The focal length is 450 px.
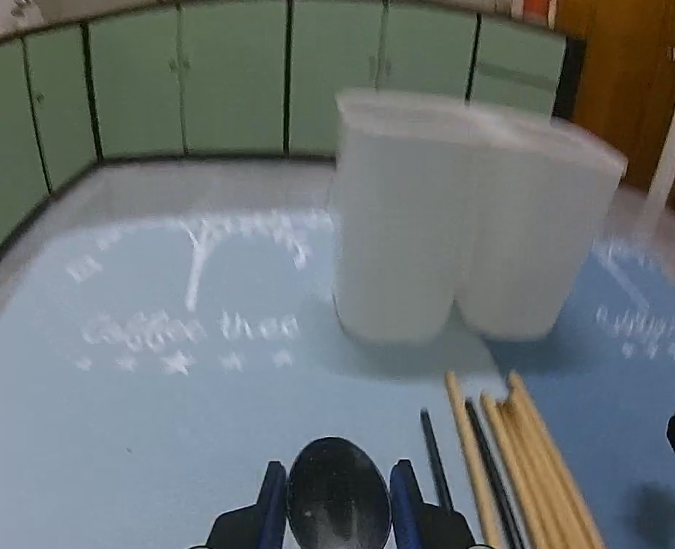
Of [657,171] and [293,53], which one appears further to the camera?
[657,171]

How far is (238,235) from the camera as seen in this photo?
33.3cm

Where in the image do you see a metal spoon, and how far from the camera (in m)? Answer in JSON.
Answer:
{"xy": [339, 519], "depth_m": 0.106}

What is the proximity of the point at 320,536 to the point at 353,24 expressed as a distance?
5.975 ft

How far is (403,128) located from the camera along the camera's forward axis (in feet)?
0.599

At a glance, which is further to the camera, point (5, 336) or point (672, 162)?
point (672, 162)

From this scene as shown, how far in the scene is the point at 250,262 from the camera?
306mm

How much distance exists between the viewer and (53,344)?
0.230m

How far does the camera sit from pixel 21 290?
273mm

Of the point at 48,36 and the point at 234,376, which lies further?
the point at 48,36

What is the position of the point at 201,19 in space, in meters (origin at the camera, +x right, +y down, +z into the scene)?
(-0.546, -1.082, 1.584)

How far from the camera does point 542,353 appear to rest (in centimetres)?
25.0

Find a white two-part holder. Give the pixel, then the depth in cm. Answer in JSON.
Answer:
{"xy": [463, 241], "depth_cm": 22.2}

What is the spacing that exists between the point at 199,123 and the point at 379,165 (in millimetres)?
1888

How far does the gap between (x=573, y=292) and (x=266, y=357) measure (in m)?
0.234

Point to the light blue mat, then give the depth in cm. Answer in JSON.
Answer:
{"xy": [83, 482], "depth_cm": 15.9}

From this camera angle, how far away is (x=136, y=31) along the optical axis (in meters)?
1.603

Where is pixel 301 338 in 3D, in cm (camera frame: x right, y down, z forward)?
(-2.0, 3.5, 24.7)

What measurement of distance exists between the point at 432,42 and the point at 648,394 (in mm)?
1702

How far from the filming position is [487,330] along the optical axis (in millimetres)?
260
